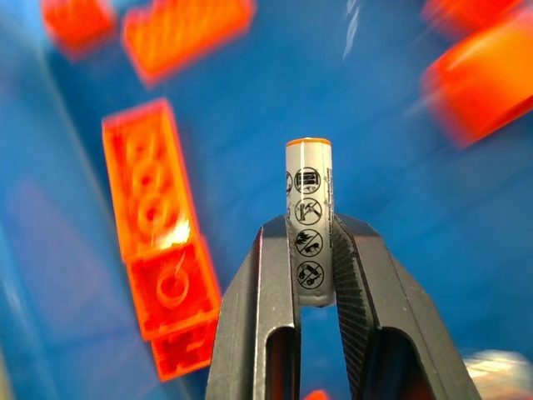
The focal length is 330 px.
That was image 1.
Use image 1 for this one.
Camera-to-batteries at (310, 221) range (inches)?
Looks like 3.7 inches.
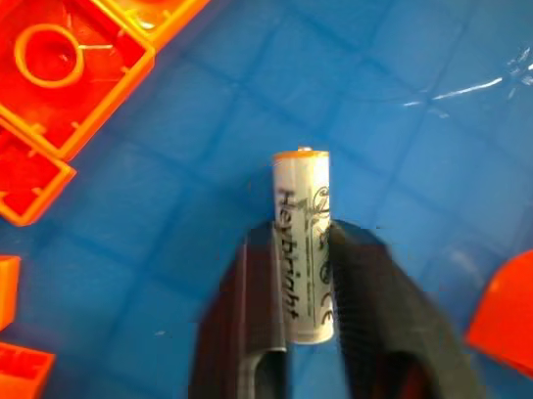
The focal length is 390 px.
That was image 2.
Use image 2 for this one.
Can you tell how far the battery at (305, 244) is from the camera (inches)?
Somewhere near 3.7 inches.
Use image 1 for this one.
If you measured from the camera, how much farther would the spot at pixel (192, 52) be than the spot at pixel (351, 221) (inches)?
About 2.8 inches.
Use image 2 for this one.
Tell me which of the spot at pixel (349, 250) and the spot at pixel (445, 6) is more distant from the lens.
The spot at pixel (445, 6) lies farther out.
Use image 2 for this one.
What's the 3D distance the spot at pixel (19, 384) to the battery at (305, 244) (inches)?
It comes to 2.8 inches.
